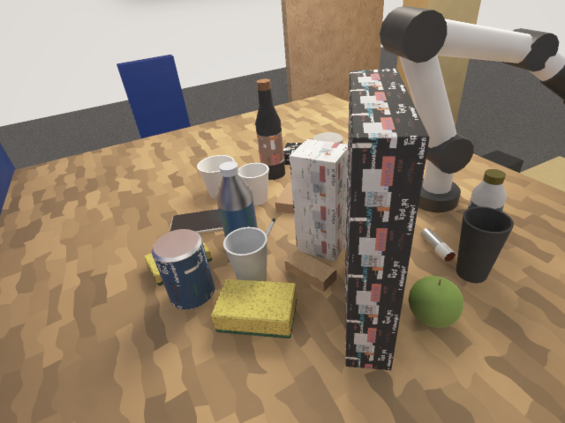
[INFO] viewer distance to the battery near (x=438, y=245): 60.4 centimetres
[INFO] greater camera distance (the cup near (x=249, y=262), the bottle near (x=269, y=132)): the bottle
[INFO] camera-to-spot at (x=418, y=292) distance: 48.0 centimetres
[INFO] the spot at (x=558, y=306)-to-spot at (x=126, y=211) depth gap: 30.4 centimetres
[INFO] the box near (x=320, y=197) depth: 55.7 centimetres
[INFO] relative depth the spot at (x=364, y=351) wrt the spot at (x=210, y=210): -33.9 centimetres
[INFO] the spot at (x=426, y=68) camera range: 55.1 centimetres
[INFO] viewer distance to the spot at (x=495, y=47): 62.2 centimetres
